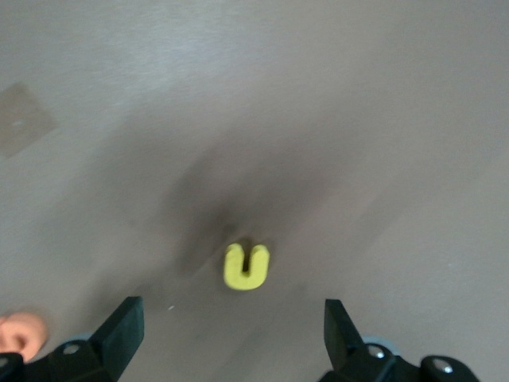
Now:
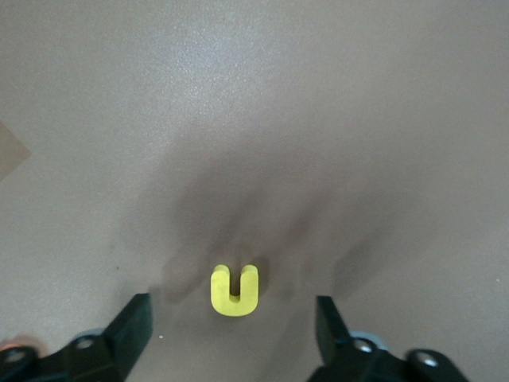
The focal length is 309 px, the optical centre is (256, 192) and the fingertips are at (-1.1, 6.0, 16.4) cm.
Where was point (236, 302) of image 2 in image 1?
[246, 277]
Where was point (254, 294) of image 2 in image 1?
[264, 270]
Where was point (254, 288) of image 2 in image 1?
[264, 266]
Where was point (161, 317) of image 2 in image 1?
[172, 289]
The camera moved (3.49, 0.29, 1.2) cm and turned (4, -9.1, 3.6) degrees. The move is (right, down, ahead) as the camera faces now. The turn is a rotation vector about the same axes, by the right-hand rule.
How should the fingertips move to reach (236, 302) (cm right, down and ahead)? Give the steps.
Match in image 1: (246, 277)
Lens distortion: small
Corrected for the turn = (246, 277) rotated by (-4, 9.1, -3.6) degrees = (302, 301)
Parallax in x = 302 - 236 = 66 px
Pixels from centre = 302 - 256 = 46 px
Depth = (focal length · move right - pixels from centre · move ahead) / parallax = (309 · 3.49 - 46 · 1.2) / 66 = (1078.41 - 55.2) / 66 = 1023.21 / 66 = 15.5 cm
Right of the camera = (x - centre x) · depth / focal length = (236 - 256) · 15.5 / 309 = -1.0 cm
Down from the camera = (y - centre y) · depth / focal length = (302 - 192) · 15.5 / 309 = 5.5 cm
From the fingertips = (right, down, depth) - fingertips = (-1.0, 5.5, 15.5) - (-1.1, 6.0, 16.4) = (0.1, -0.5, -0.9) cm
Between the fingers? yes
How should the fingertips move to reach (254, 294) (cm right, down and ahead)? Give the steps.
Match in image 1: (264, 270)
Lens distortion: small
Corrected for the turn = (264, 270) rotated by (-4, 9.1, -3.6) degrees = (320, 293)
Parallax in x = 320 - 254 = 66 px
Pixels from centre = 320 - 256 = 64 px
Depth = (focal length · move right - pixels from centre · move ahead) / parallax = (309 · 3.49 - 64 · 1.2) / 66 = (1078.41 - 76.8) / 66 = 1001.61 / 66 = 15.2 cm
Right of the camera = (x - centre x) · depth / focal length = (254 - 256) · 15.2 / 309 = -0.1 cm
Down from the camera = (y - centre y) · depth / focal length = (294 - 192) · 15.2 / 309 = 5.0 cm
From the fingertips = (right, down, depth) - fingertips = (-0.1, 5.0, 15.2) - (-1.1, 6.0, 16.4) = (1.0, -1.0, -1.2) cm
Between the fingers? maybe
